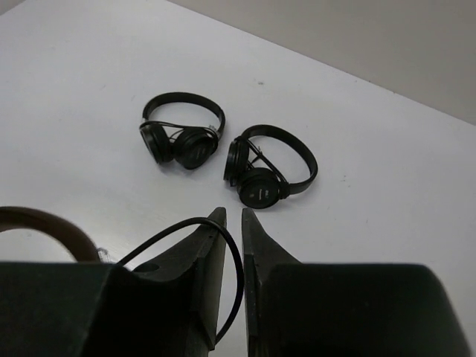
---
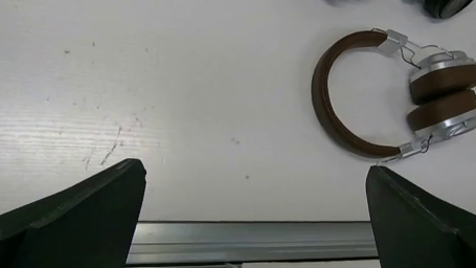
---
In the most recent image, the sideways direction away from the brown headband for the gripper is left.
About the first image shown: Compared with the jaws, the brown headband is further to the left in the image.
